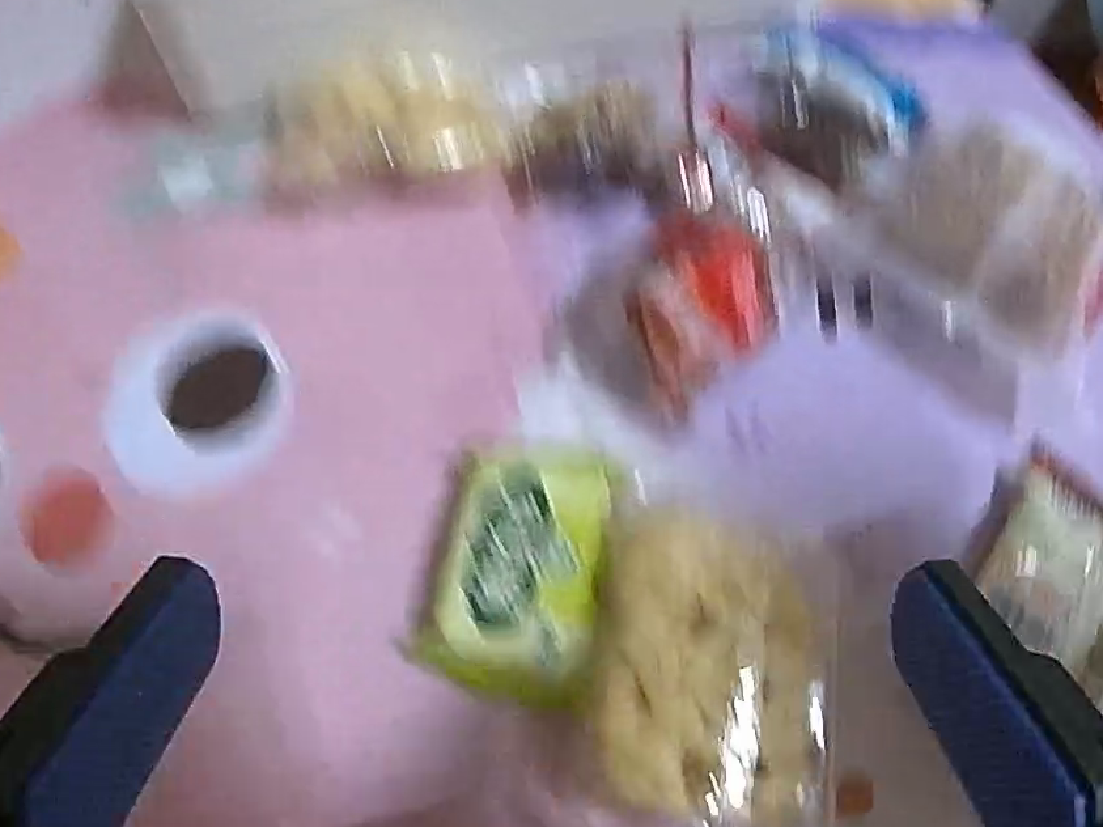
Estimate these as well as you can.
Would the green packet make it through a 2.4 in-wide passage?
=> yes
